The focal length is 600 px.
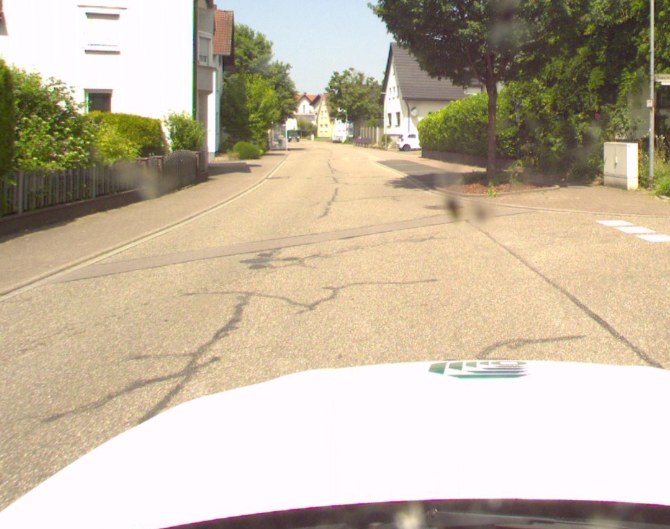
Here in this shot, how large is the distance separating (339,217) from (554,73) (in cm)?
1265

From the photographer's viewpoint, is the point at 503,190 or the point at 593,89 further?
the point at 593,89

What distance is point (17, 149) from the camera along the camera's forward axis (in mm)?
10403

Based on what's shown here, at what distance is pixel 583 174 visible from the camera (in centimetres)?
1669

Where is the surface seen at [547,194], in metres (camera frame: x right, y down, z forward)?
(4.96, -1.50, 13.39)

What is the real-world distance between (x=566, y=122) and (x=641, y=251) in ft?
47.5

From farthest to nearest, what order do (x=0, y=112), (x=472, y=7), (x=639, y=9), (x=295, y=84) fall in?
1. (x=295, y=84)
2. (x=639, y=9)
3. (x=472, y=7)
4. (x=0, y=112)

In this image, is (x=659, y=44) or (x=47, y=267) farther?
(x=659, y=44)

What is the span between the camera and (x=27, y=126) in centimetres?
1191

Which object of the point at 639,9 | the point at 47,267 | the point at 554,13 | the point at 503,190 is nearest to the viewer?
the point at 47,267

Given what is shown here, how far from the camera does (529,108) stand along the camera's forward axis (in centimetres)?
2075

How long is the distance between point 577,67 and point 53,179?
630 inches

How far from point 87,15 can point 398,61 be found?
3597cm

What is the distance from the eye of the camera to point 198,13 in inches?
928

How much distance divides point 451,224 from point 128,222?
18.7 ft

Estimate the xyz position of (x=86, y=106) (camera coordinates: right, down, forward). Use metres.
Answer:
(-4.61, -3.04, 12.47)

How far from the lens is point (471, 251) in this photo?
7640 millimetres

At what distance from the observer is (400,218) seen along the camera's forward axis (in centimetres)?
1082

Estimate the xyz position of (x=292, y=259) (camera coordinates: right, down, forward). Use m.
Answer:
(-0.45, -0.09, 7.93)

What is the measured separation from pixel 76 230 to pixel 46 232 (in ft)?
1.26

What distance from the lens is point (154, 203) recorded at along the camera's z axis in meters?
14.5

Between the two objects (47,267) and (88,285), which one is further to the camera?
(47,267)

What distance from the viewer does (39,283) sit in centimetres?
756
